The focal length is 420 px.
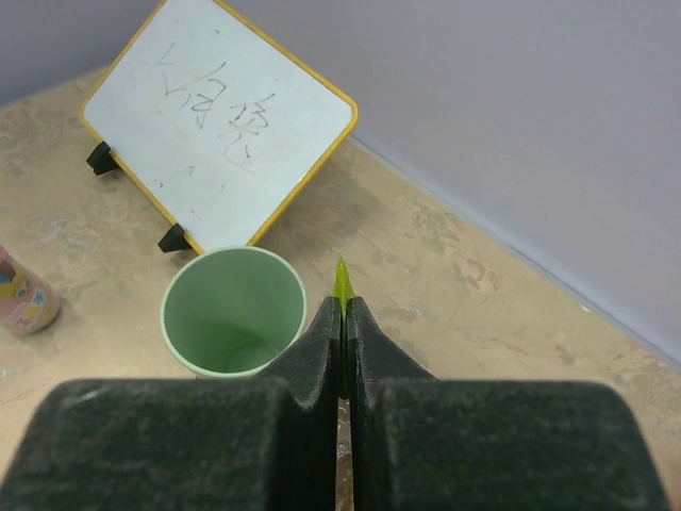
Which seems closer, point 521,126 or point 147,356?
point 147,356

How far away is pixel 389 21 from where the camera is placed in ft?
1.458

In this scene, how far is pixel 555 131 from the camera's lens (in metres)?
0.395

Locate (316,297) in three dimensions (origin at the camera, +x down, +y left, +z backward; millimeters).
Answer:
(38, 32, -433)

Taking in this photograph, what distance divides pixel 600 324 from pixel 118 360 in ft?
1.619

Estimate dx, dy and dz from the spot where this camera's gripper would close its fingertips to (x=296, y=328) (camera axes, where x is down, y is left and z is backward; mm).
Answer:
(31, 34, -140)

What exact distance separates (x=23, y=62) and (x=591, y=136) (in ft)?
2.292

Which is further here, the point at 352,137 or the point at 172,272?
the point at 352,137

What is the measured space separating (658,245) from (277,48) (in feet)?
1.386

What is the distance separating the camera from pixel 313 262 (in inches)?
17.94

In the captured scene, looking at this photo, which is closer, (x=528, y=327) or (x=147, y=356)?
(x=147, y=356)

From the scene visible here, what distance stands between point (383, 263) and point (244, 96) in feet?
0.753

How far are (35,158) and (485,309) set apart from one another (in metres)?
0.549

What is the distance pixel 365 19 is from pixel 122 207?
34.4cm

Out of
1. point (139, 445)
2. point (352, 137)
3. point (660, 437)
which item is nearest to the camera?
point (139, 445)

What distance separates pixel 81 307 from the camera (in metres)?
0.399

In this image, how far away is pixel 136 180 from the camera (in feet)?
1.492

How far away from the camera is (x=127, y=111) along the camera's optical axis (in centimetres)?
47.3

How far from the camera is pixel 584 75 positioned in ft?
1.145

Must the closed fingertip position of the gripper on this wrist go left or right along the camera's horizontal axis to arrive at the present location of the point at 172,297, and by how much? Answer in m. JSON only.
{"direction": "left", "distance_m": 0.105}

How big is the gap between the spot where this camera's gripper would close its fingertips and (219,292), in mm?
174

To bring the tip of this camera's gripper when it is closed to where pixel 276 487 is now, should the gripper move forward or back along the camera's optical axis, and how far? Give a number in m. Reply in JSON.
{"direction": "back", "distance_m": 0.114}

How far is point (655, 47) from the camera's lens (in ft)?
1.005

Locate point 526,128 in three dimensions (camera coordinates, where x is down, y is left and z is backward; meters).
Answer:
(-0.132, -0.178, -0.414)

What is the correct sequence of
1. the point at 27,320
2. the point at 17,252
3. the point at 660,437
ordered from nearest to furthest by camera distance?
the point at 27,320
the point at 660,437
the point at 17,252

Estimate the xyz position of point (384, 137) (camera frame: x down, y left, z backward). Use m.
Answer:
(-0.164, -0.049, -0.556)

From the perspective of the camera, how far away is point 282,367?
0.084 metres
